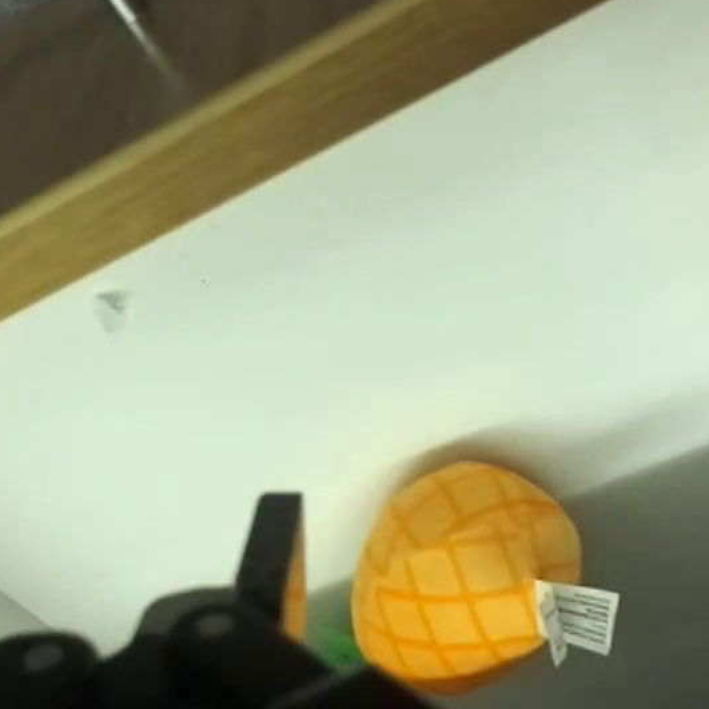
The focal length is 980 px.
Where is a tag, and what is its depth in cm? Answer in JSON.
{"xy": [552, 630], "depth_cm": 34.5}
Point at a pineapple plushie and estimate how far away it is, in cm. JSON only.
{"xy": [474, 534], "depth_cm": 36.1}
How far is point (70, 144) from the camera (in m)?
0.192
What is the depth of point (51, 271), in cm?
18.9
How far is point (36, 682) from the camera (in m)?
0.103
